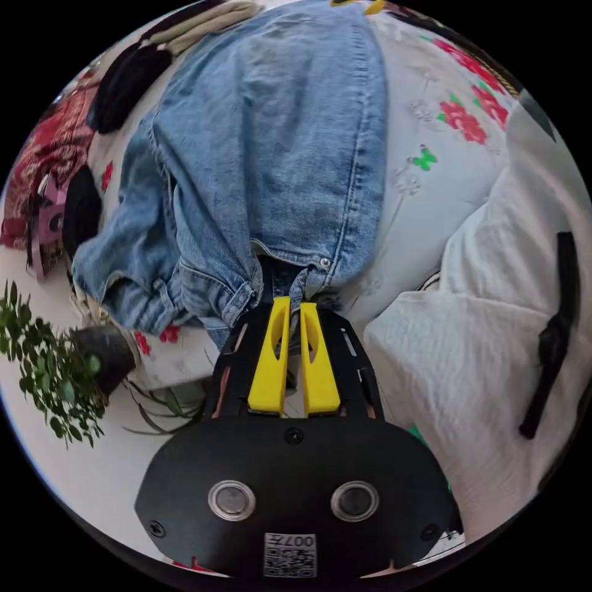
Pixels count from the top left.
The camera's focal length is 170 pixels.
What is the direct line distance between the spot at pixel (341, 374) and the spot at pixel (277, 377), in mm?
29
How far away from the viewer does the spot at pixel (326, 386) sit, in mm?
68
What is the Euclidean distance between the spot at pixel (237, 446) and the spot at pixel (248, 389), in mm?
26
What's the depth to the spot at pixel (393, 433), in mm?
45
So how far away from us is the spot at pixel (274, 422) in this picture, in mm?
50
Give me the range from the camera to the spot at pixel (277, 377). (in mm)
71
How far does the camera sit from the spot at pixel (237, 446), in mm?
41
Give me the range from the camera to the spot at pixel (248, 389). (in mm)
65
